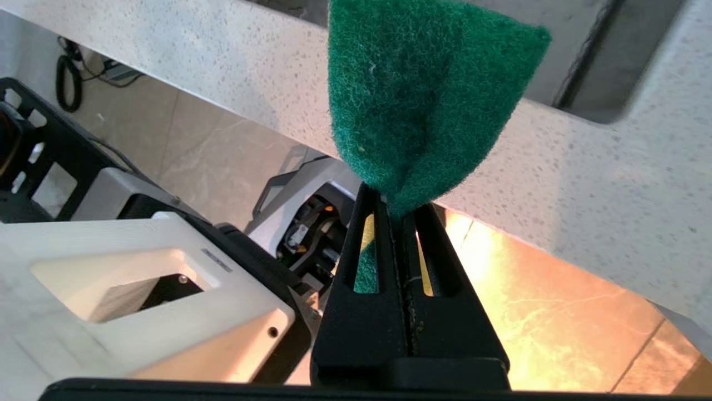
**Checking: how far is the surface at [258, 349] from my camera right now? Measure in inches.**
14.5 inches.

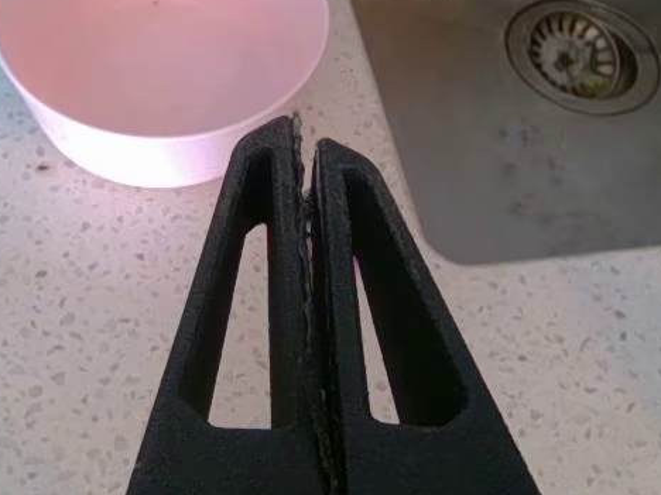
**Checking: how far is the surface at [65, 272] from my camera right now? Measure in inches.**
12.3 inches.

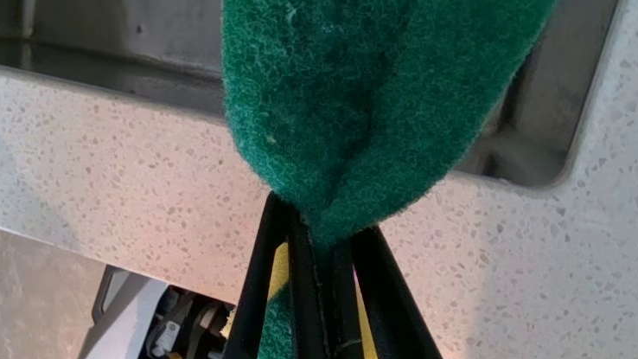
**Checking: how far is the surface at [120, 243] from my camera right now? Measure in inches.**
13.1 inches.

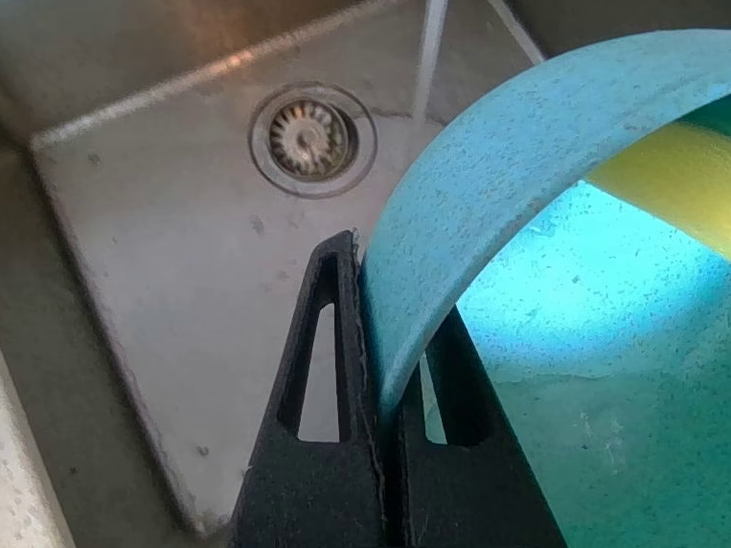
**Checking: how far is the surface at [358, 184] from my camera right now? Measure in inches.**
23.3 inches.

